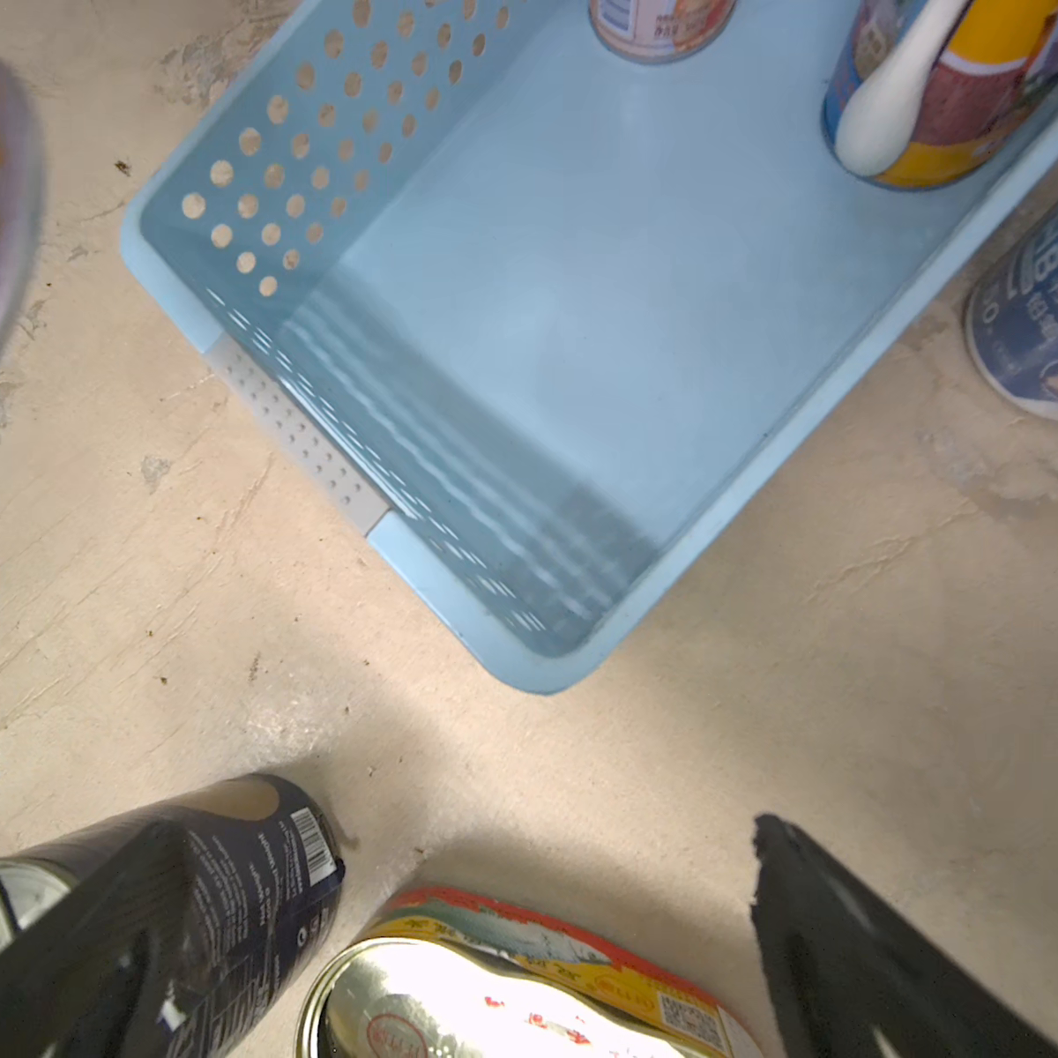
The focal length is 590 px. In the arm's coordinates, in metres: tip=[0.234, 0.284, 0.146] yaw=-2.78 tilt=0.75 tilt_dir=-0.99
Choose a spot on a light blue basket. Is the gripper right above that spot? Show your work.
Light blue basket: at (599, 284)
Going straight down, the gripper lands at: (544, 770)
Gap right in the image ≈ 0.030 m
Gap up in the image ≈ 0.183 m
Image right, in the arm's axes = (cos(yaw), sin(yaw)) = (cos(-2.78), sin(-2.78)) = (-0.935, -0.354)
Image up, in the arm's axes = (-sin(yaw), cos(yaw)) = (0.354, -0.935)
Move = gap right * image right + gap up * image up = 0.030 * (-0.935, -0.354) + 0.183 * (0.354, -0.935) = (0.037, -0.182) m
Goal = tip + move = (0.234, 0.284) + (0.037, -0.182) = (0.271, 0.102) m
Distance to move = sqrt(0.037^2 + (-0.182)^2) = 0.186 m
Lined up (within 0.02 m)? 0.186 >= 0.02, so no
